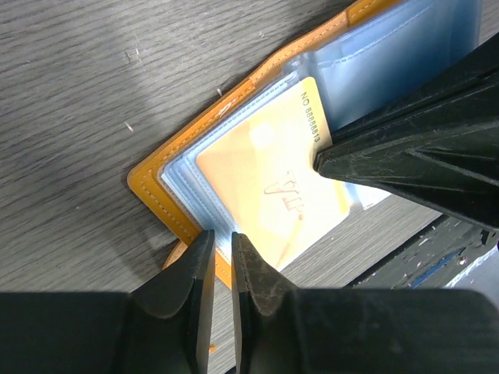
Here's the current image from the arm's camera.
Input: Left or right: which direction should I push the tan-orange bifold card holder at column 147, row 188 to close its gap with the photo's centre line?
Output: Right.
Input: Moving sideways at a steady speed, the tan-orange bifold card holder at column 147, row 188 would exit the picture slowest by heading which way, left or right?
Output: Right.
